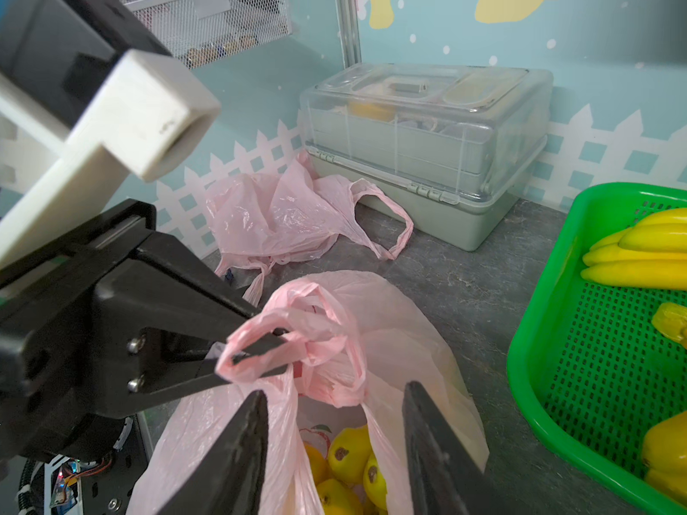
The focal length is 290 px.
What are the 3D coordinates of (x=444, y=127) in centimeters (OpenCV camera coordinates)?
(13.9, -17.0, 40.4)

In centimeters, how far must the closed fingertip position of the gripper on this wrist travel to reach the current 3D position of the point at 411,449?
2.6

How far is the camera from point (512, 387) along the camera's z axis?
0.273m

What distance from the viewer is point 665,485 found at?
241 mm

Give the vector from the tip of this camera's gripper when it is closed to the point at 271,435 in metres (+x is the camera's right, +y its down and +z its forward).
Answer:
(-0.032, 0.033, 0.045)

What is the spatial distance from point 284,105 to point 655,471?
76.8 cm

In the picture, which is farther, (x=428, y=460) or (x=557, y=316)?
(x=557, y=316)

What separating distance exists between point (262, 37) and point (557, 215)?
0.584 m

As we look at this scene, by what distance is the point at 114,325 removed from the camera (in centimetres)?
10.6

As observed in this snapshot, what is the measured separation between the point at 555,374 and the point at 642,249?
0.617 feet

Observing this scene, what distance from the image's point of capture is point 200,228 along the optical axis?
0.663 meters

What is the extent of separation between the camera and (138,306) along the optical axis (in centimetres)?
10.5

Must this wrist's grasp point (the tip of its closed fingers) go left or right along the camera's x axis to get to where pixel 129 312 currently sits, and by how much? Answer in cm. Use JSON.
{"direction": "left", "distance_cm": 7.7}

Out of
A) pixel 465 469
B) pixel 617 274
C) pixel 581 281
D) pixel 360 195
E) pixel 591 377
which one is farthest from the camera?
pixel 360 195

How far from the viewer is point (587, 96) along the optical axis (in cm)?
46.4

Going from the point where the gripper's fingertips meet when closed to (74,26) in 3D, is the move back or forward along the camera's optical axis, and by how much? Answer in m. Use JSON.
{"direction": "back", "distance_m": 0.026}

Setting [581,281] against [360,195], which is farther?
[360,195]

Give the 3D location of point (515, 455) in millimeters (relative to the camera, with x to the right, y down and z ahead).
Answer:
(179, 194, 316)

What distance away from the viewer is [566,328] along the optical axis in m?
0.393

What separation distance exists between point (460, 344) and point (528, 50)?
46.5 centimetres

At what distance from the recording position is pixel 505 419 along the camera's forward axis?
33.9 centimetres

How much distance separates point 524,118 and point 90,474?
0.721 metres

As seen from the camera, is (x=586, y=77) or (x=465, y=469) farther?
(x=586, y=77)

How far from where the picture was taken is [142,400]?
4.89 inches

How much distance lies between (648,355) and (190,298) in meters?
0.492

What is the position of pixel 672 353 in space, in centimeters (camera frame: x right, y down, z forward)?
(38.2, 10.4, 35.5)

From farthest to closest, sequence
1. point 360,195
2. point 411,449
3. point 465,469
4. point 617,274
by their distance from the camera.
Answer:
point 360,195 → point 617,274 → point 411,449 → point 465,469
